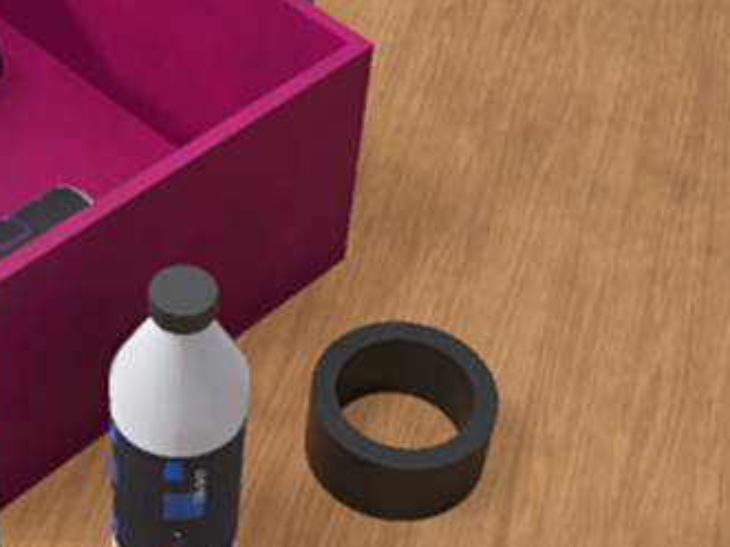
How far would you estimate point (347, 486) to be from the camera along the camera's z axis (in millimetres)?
880

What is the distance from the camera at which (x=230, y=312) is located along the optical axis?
942 millimetres

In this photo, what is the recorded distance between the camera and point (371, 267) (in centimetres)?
101.7

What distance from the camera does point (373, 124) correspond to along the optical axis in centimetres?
110.9

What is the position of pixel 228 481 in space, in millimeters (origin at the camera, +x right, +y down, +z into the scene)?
(-66, 101, 796)

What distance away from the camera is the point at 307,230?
3.148 ft

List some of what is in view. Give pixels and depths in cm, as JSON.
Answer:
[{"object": "bottle", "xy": [177, 440], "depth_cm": 75.1}]

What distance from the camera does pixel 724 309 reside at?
102.4cm

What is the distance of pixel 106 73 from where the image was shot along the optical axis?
1.081 meters

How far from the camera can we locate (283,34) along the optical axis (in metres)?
0.932
